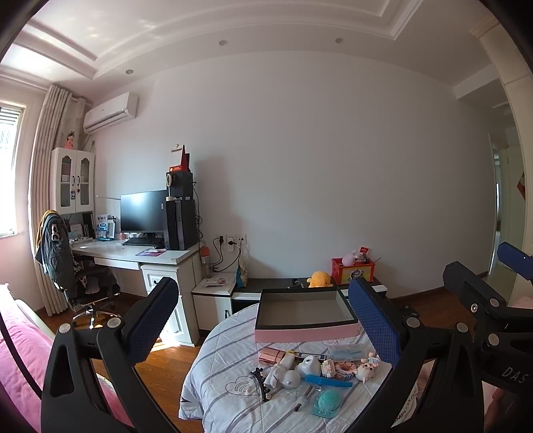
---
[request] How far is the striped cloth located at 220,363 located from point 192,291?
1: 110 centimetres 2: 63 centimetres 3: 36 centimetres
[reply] 1
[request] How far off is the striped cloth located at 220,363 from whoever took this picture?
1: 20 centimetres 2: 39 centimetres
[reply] 2
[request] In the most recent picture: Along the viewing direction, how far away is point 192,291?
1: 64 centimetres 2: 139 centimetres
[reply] 2
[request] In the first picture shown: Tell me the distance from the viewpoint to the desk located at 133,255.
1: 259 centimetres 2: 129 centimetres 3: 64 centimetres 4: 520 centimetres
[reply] 2
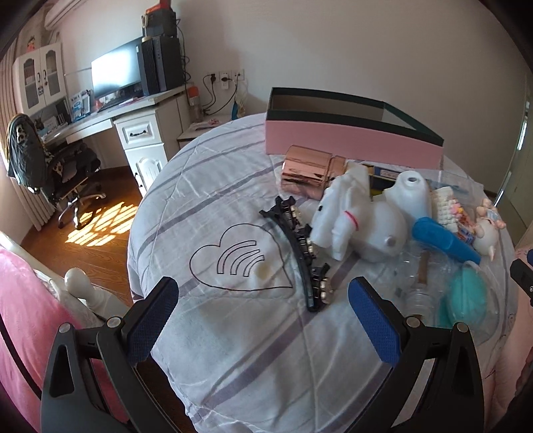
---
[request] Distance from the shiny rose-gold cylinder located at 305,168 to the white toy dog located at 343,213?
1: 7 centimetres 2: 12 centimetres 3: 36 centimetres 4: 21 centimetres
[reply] 1
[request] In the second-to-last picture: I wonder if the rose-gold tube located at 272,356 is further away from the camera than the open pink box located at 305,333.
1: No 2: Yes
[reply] 1
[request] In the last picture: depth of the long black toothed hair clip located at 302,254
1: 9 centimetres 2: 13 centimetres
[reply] 2
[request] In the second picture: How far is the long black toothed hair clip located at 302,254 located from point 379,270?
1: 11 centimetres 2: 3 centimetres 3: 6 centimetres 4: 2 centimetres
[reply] 3
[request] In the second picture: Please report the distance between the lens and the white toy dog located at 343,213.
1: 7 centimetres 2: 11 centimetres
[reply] 2
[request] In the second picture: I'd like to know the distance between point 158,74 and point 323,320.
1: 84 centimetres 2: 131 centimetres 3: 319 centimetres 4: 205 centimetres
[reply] 2
